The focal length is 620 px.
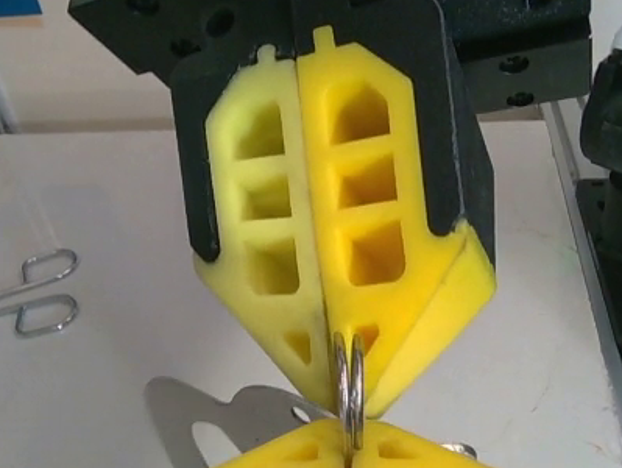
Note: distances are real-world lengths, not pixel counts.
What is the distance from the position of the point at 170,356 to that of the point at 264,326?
340mm

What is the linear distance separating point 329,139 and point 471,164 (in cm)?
2.5

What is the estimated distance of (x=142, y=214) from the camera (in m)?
0.588

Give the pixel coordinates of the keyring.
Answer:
[349, 390]

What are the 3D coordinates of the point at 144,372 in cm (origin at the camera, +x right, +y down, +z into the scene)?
(-11.2, 9.3, 41.9)

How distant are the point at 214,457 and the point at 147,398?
0.070 m

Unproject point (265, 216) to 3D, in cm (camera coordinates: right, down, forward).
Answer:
(-0.8, -0.3, 11.5)

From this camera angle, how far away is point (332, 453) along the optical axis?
0.262 feet

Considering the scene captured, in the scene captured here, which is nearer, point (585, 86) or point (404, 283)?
point (404, 283)

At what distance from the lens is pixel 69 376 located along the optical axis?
0.425 meters

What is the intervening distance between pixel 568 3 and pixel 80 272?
1.565 feet

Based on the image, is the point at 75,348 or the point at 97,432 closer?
the point at 97,432

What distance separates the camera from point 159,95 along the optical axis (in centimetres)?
81.2

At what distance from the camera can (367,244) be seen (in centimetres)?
10.3

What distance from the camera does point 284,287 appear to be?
4.46 inches

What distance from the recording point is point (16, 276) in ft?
1.745

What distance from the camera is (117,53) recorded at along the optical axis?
0.138 meters

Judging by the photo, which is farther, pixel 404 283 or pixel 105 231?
pixel 105 231
